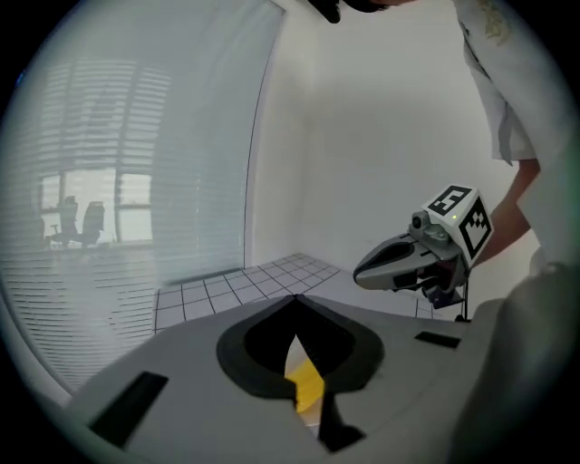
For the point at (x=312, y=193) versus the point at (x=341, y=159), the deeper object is the point at (x=312, y=193).
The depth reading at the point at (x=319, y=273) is 50.6 cm.
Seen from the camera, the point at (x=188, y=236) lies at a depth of 35.1 cm.
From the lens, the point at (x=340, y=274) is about 50.0 cm away.
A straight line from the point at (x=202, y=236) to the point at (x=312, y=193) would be 47.7 cm long.
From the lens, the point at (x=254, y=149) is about 43.4 cm away.
